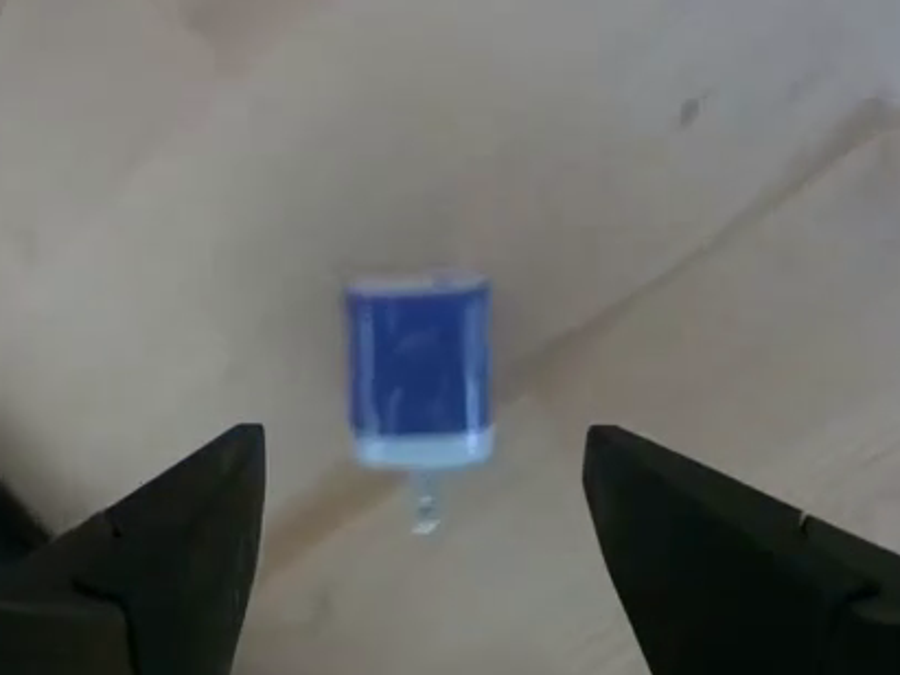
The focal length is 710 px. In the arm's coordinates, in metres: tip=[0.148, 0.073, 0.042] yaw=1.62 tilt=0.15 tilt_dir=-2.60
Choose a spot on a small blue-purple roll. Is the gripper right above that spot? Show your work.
Small blue-purple roll: pixel (419, 316)
Spot straight below the gripper: (422, 398)
Error right in the picture ≈ 0.000 m
Error up in the picture ≈ 0.015 m
Picture right, in the arm's axes = (cos(yaw), sin(yaw)) = (cos(1.62), sin(1.62)) = (-0.049, 0.999)
Picture up, in the arm's axes = (-sin(yaw), cos(yaw)) = (-0.999, -0.049)
Move = error right × picture right + error up × picture up = 0.000 × (-0.049, 0.999) + 0.015 × (-0.999, -0.049) = (-0.015, -0.001) m
Goal = tip + move = (0.148, 0.073) + (-0.015, -0.001) = (0.133, 0.072) m
Length of the move = √((-0.015)² + (-0.001)²) = 0.015 m
Lined up (within 0.02 m)? 0.015 < 0.02, so yes
